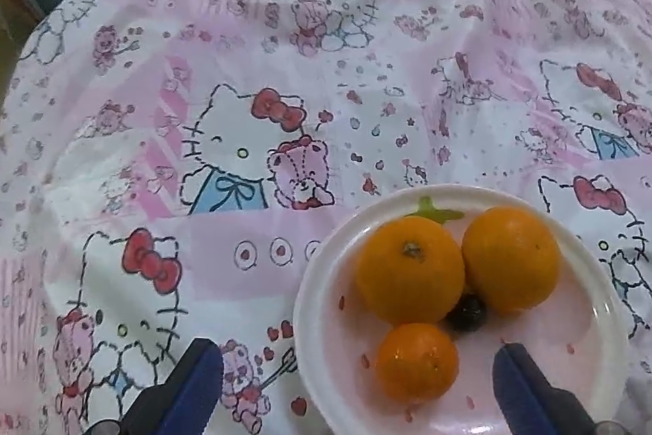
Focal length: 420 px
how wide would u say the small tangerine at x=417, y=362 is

roughly 4.3 centimeters

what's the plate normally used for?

it's used for holding or serving food.

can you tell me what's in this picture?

a pink and white plate with three orange citrus fruits and a small dark round item sits on a cartoon-cat printed cloth, with two dark gripper fingers at the bottom.

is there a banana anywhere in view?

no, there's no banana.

